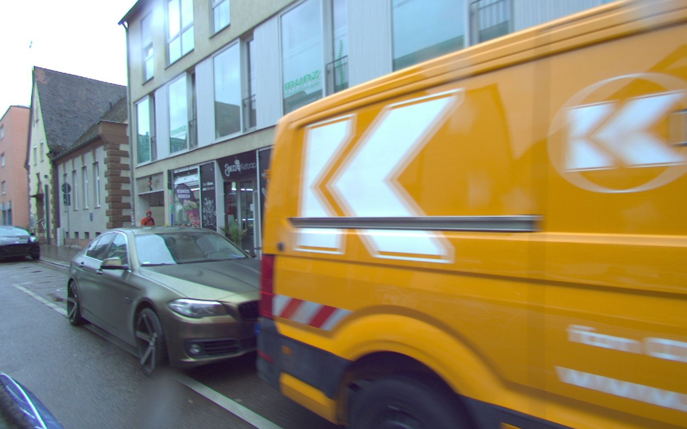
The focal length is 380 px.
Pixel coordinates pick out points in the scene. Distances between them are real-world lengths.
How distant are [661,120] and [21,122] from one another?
148 ft

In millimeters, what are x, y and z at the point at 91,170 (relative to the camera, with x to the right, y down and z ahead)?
(-13379, -2250, 19903)

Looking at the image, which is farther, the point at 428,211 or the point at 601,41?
the point at 428,211

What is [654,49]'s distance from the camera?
1.35 m

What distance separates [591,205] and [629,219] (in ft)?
0.39

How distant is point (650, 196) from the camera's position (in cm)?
132

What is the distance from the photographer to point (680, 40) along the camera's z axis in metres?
1.31

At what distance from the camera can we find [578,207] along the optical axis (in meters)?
1.43

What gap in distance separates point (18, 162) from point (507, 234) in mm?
44244

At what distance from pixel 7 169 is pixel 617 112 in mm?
48426

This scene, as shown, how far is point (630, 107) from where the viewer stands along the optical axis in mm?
1367

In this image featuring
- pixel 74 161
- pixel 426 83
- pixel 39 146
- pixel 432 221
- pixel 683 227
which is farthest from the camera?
pixel 39 146

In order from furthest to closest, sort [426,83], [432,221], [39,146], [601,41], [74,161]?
[39,146] → [74,161] → [426,83] → [432,221] → [601,41]

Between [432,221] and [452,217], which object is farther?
[432,221]

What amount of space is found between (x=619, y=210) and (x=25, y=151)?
44696 mm

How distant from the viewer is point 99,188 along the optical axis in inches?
748

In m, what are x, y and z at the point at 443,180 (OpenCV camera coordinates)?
(0.44, -0.14, 1.67)

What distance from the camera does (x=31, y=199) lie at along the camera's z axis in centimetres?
2908

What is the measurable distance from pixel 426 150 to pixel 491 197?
0.35 metres

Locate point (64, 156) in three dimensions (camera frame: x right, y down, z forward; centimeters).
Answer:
(-1632, -331, 2193)

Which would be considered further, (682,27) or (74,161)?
(74,161)

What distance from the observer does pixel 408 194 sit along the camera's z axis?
1771 millimetres

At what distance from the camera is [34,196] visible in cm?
2835
